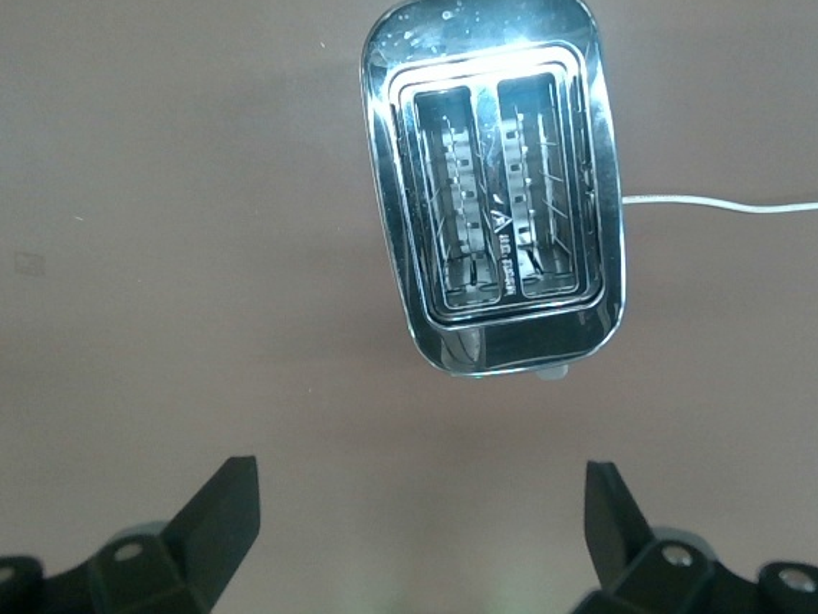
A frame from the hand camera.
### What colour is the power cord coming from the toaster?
White

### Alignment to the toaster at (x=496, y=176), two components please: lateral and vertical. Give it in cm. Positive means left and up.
[-3.4, +9.8]

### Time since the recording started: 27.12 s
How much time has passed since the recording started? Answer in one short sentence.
27.12 s have passed since the recording started.

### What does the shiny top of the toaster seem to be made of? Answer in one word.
Metal

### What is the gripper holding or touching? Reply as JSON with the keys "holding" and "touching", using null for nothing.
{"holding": null, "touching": null}

